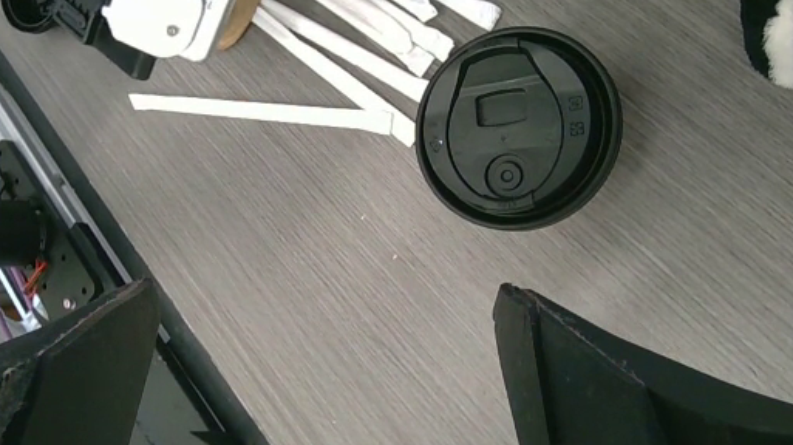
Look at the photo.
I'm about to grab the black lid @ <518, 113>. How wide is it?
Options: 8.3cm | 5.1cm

8.3cm

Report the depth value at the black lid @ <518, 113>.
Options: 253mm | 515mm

253mm

